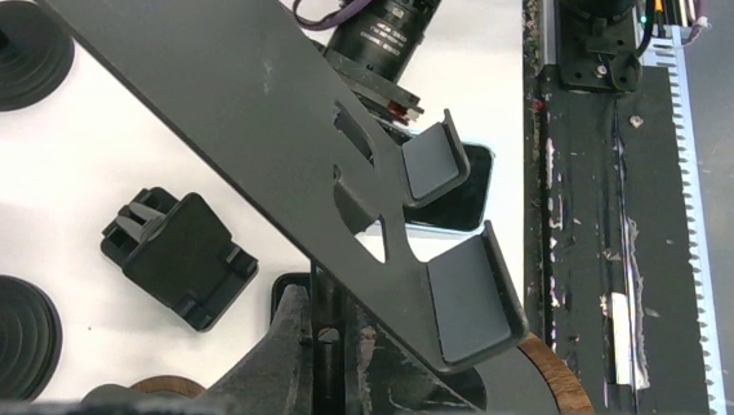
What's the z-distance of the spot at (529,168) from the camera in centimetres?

48.8

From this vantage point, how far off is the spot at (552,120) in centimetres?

50.0

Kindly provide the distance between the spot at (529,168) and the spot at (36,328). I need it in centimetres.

41.4

